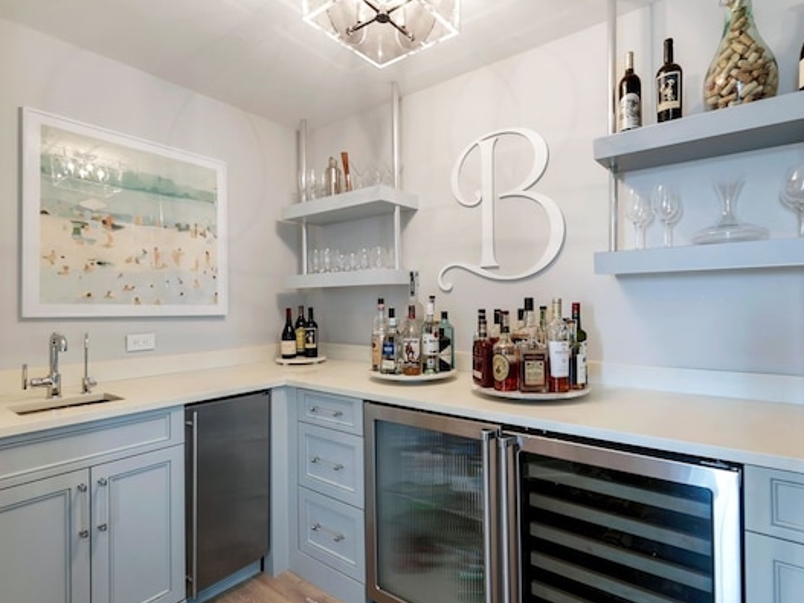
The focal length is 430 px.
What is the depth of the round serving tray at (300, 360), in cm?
254.7
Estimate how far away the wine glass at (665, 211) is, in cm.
160.9
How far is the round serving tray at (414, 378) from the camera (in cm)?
191.2
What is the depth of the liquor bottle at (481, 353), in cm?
166.7
